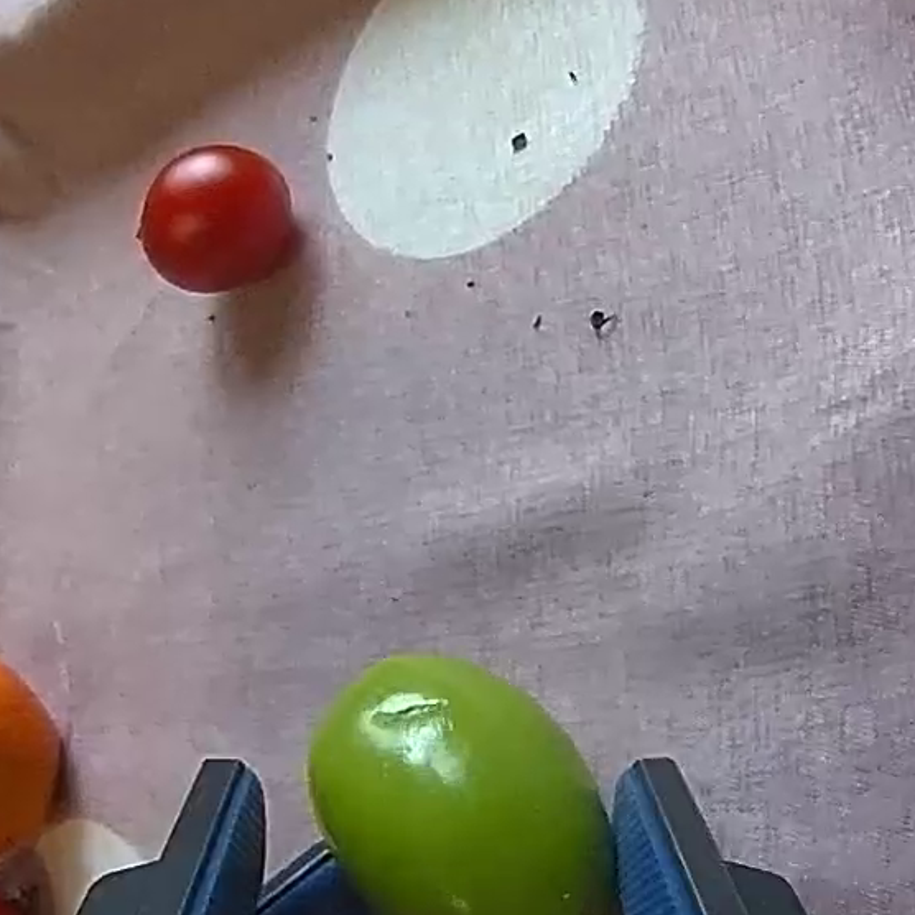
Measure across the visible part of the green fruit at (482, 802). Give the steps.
True size ~ 3.2 cm
Edge pixels: (327, 840), (590, 776)
Size in the image = sqrt((590 - 327)**2 + (840 - 776)**2) = 271 px
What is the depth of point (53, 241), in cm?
23.7
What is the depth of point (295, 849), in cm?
16.0
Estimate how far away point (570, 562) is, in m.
0.139
